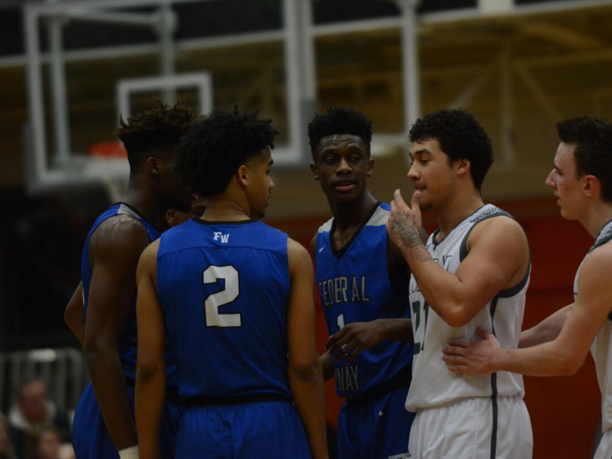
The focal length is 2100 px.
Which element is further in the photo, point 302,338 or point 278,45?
point 278,45

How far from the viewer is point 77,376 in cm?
2763

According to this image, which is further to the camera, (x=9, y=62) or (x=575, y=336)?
(x=9, y=62)

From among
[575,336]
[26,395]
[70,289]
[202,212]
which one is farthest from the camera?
[70,289]

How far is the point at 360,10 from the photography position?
70.2 ft

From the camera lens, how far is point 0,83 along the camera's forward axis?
29.6 meters

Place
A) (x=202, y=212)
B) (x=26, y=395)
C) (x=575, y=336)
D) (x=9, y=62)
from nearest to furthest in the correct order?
(x=575, y=336)
(x=202, y=212)
(x=26, y=395)
(x=9, y=62)

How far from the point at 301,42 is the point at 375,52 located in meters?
6.02

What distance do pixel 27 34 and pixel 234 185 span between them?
1422 centimetres

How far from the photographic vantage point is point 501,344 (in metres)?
8.08

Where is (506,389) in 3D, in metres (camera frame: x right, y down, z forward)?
(0.77, 0.61, 8.07)

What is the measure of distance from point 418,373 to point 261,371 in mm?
896

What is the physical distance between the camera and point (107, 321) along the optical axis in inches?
317

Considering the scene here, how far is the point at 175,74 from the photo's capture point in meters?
21.7

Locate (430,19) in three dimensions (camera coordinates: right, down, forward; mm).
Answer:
(1246, -2109, 21086)

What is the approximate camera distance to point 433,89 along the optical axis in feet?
97.1

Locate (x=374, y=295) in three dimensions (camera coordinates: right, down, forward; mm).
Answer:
(304, 294, 9326)

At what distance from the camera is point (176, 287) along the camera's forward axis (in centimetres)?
761

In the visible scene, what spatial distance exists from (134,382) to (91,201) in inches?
921

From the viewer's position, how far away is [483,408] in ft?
26.2

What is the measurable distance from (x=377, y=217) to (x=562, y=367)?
2153 millimetres

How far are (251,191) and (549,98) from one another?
2073 cm
